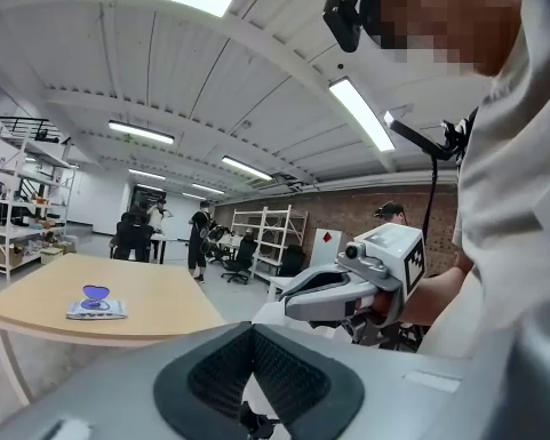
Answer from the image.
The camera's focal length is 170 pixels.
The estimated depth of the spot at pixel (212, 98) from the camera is 7 ft.
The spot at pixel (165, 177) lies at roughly 17 ft from the camera.
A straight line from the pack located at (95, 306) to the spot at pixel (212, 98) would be 9 ft long.
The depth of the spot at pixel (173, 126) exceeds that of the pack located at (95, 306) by 7 ft.
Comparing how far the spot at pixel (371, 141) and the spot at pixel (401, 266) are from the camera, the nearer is the spot at pixel (401, 266).
